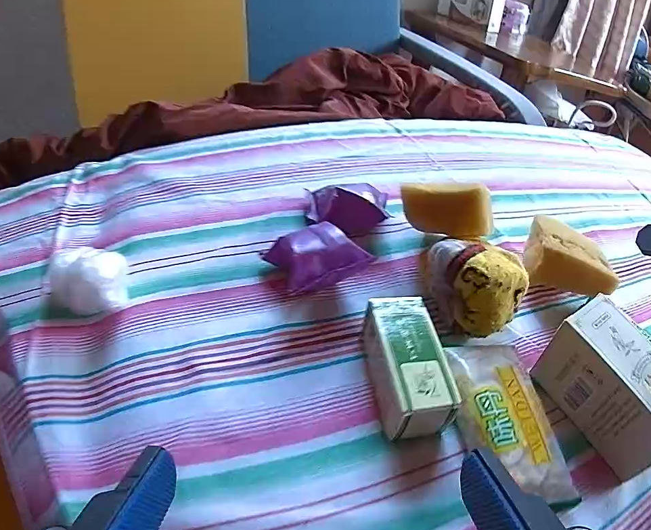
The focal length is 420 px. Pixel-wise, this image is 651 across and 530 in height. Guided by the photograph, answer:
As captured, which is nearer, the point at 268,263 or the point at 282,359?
the point at 282,359

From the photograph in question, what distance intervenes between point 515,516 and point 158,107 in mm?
450

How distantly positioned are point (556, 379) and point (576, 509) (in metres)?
0.077

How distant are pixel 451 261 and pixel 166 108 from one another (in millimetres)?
336

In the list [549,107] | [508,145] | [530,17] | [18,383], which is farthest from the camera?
[530,17]

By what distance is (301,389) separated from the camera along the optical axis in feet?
0.687

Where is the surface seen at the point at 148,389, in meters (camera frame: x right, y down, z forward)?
(-0.095, 0.063, 0.199)

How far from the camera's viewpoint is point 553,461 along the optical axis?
166 millimetres

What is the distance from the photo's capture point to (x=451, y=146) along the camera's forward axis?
43.8cm

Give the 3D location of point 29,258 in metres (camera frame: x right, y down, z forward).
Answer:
(-0.232, -0.015, 0.268)

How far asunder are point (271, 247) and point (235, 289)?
35 mm

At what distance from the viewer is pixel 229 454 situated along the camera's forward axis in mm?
178

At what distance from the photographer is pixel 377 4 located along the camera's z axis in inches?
32.96

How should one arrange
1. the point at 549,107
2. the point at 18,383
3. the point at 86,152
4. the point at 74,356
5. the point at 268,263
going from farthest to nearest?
the point at 549,107, the point at 86,152, the point at 268,263, the point at 74,356, the point at 18,383

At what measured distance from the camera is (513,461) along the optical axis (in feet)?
0.537

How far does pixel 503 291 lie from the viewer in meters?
0.222

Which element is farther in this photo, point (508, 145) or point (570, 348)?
point (508, 145)

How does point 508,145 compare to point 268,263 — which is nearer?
point 268,263

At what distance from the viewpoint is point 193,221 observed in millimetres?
303

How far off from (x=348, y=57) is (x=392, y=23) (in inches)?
16.62

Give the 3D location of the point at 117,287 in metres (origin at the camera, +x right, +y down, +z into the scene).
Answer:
(-0.124, 0.010, 0.226)

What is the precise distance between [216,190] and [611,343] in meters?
0.307

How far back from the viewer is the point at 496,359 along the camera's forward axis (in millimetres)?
211
